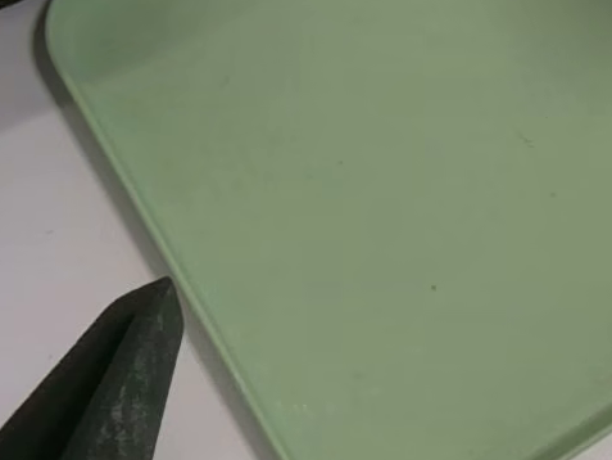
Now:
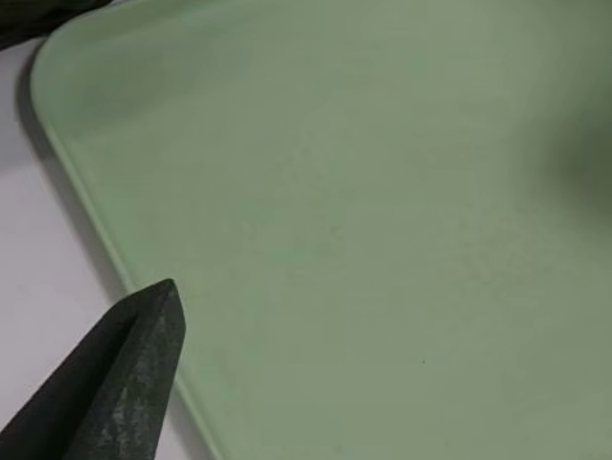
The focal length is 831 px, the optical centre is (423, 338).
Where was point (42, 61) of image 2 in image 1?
[54, 10]
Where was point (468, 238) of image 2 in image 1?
[475, 166]
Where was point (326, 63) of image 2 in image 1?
[330, 0]
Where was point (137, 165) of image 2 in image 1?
[151, 107]
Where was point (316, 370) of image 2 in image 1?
[330, 298]
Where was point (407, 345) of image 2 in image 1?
[417, 271]
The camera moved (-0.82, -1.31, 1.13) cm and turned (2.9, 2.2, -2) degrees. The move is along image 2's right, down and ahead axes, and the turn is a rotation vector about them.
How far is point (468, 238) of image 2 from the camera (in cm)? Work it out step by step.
In image 1: (475, 166)
Lens distortion: small
Without the rotation = (475, 166) rotated by (-2.9, -2.2, 2) degrees = (448, 211)
Disparity in y = 211 - 238 = -27 px
Pixels from centre = 211 - 338 = -127 px
Depth = (focal length * move down - pixels from centre * move ahead) / disparity = (831 * (-1.31) - (-127) * 1.13) / (-27) = (-1088.61 - (-143.51)) / (-27) = -945.1 / (-27) = 35.0 cm
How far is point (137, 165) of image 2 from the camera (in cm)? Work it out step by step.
In image 1: (151, 107)
Lens distortion: small
Without the rotation = (151, 107) rotated by (-2.9, -2.2, 2) degrees = (127, 139)
Disparity in y = 139 - 165 = -26 px
Pixels from centre = 139 - 338 = -199 px
Depth = (focal length * move down - pixels from centre * move ahead) / disparity = (831 * (-1.31) - (-199) * 1.13) / (-26) = (-1088.61 - (-224.87)) / (-26) = -863.74 / (-26) = 33.2 cm
